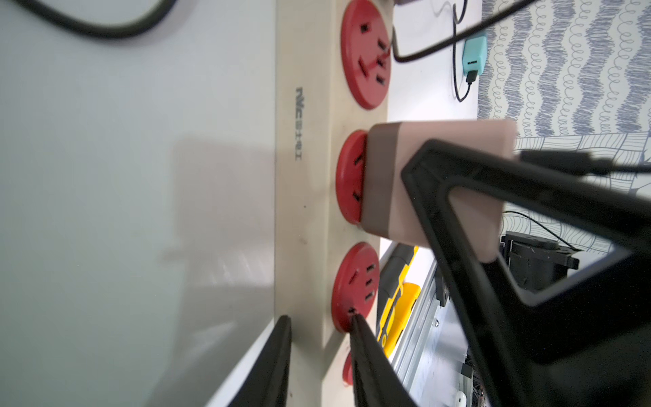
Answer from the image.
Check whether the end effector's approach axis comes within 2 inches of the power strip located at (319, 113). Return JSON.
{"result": false}
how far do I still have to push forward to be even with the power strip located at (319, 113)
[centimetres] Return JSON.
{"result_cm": 2}
